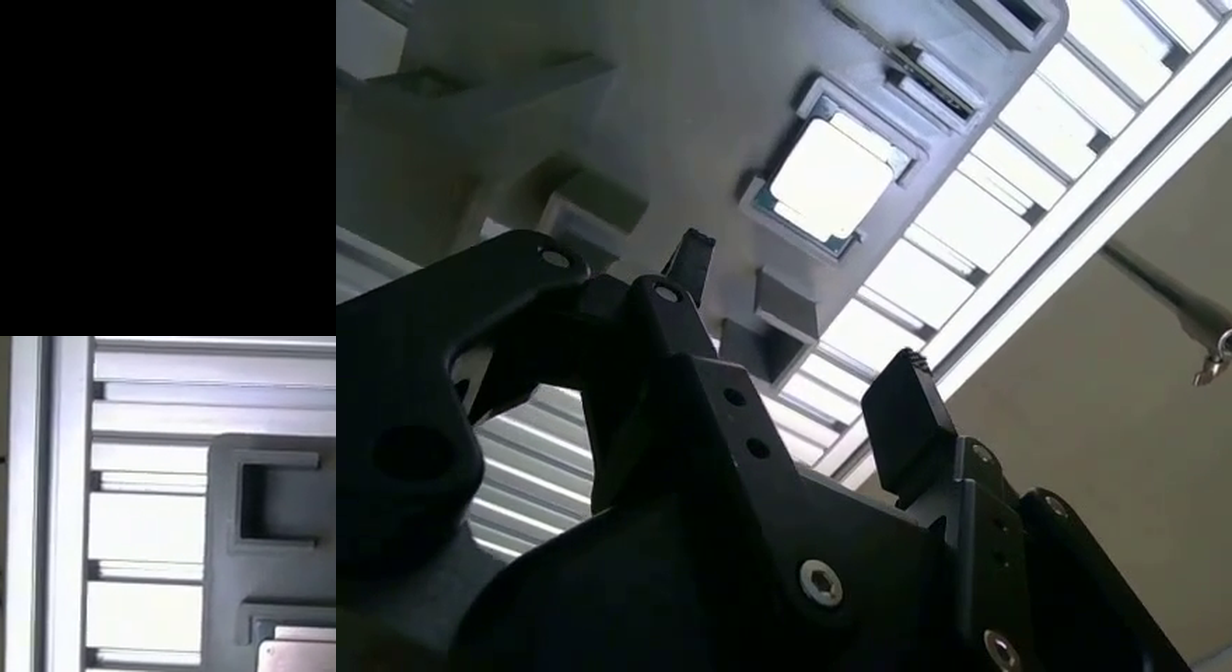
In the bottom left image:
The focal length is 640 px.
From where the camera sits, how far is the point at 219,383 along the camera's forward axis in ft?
0.925

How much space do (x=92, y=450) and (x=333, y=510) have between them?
0.110 m

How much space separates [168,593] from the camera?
28.8 cm

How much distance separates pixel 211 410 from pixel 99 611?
4.04 inches

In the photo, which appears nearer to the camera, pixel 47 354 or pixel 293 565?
pixel 293 565

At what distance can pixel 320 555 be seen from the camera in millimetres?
265

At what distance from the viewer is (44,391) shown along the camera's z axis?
11.77 inches

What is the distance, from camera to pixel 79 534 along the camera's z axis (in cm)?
29.5

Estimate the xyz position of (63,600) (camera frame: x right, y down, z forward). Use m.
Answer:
(-0.045, 0.043, 0.298)

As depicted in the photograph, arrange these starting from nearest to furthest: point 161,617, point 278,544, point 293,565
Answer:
point 278,544 < point 293,565 < point 161,617

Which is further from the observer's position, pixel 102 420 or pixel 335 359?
pixel 102 420

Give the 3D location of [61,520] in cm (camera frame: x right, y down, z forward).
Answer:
(-4.6, 0.7, 29.7)

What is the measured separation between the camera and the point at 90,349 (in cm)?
29.4

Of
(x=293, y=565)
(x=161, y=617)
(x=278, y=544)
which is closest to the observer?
(x=278, y=544)

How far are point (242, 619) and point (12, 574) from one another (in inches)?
4.20

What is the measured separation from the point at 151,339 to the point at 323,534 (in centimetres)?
11.4

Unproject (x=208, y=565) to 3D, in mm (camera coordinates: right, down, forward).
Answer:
(18, 26, 276)

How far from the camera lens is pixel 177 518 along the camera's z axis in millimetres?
286

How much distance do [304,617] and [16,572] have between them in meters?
0.130

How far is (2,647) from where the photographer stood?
1188 mm

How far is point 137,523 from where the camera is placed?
29.0 centimetres

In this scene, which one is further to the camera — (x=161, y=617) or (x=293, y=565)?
(x=161, y=617)
